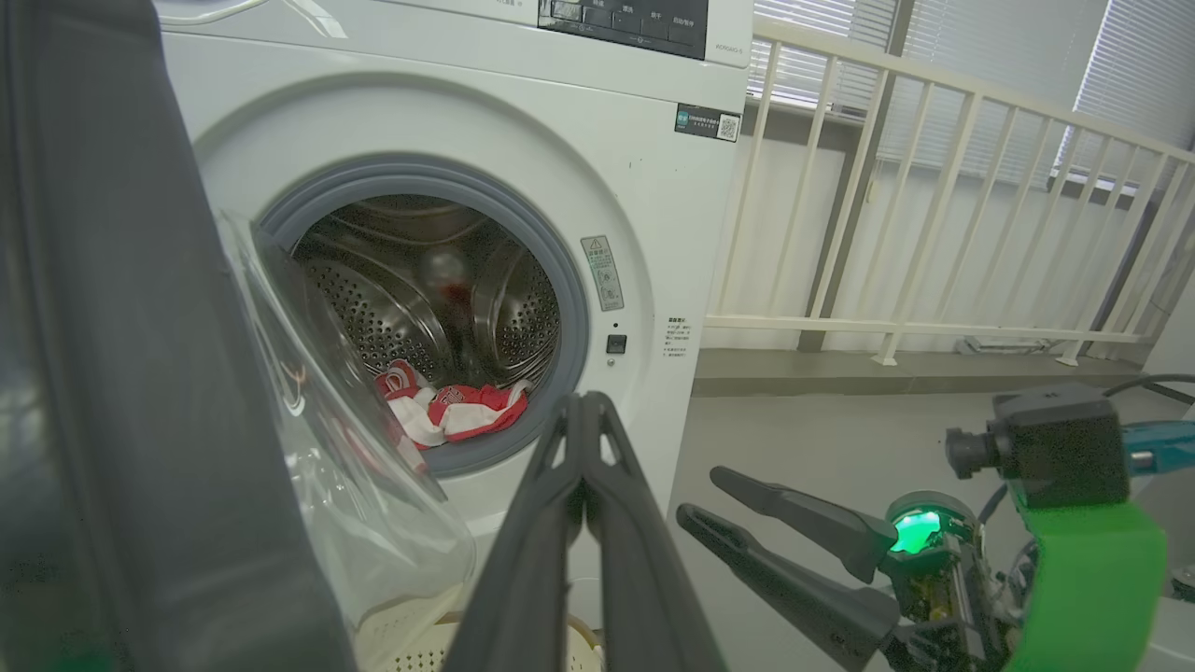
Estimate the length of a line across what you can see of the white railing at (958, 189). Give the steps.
Physical size ≈ 84.6 cm
Edge pixels: (928, 334), (982, 80)
Size in the image = sqrt((982 - 928)^2 + (334 - 80)^2) = 260 px
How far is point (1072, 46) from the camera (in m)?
1.361
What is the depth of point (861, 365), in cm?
169.9
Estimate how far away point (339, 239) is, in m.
0.695
